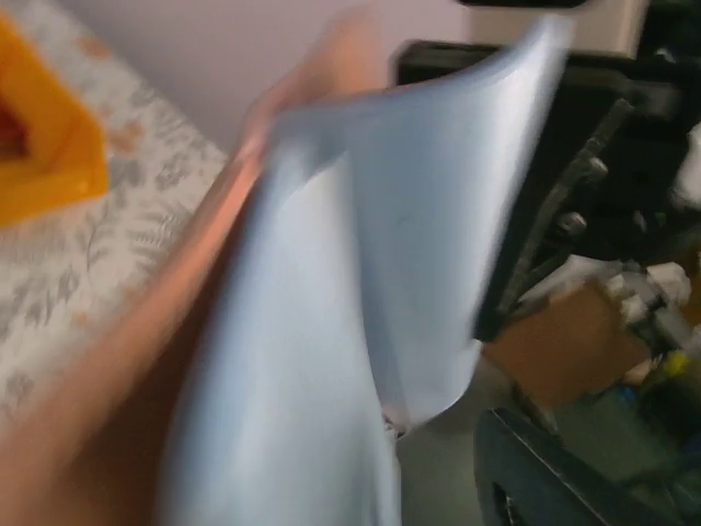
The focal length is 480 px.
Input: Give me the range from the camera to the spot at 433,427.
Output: Maybe 0.67 m.
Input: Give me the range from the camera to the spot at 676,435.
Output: Maybe 4.35 m.
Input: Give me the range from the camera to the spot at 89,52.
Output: Maybe 0.60 m.
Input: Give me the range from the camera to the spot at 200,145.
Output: Maybe 0.67 m.
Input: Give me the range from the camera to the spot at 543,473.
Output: Maybe 0.07 m.
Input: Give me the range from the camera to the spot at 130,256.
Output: Maybe 0.46 m.
